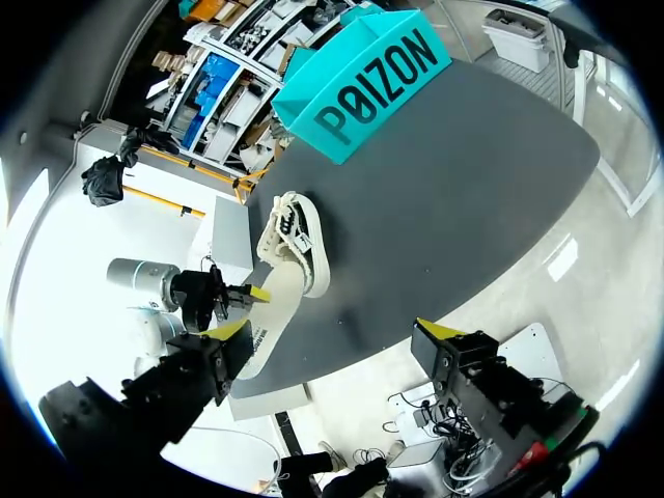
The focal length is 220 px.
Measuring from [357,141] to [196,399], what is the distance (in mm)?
489

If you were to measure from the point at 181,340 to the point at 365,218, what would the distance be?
0.357 m

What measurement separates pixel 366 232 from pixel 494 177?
0.777ft

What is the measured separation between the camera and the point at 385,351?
41.32 inches

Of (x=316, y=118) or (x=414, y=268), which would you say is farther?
(x=316, y=118)

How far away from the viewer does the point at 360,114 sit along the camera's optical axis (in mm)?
384

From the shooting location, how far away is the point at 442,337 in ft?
0.254

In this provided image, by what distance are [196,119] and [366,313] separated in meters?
2.496

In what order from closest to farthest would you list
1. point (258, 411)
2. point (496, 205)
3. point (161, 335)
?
point (496, 205)
point (161, 335)
point (258, 411)

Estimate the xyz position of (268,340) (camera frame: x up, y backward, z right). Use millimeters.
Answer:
(-146, -308, -102)

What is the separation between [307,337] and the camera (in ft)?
1.373

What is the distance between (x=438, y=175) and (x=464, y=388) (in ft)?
1.078

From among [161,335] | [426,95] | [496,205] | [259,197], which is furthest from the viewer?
[259,197]

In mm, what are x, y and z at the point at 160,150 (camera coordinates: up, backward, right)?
(939, -1476, -1692)

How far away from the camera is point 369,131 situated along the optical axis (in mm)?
422

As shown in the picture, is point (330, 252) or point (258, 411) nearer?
point (330, 252)

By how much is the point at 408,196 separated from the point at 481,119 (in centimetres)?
20.3

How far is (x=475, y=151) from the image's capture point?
26.7cm

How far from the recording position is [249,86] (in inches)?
67.10

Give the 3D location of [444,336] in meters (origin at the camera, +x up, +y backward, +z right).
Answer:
(-0.038, -0.078, 0.047)

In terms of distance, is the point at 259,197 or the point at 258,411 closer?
the point at 259,197

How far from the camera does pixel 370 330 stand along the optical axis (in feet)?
1.084

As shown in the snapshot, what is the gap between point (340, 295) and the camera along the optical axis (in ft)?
1.274
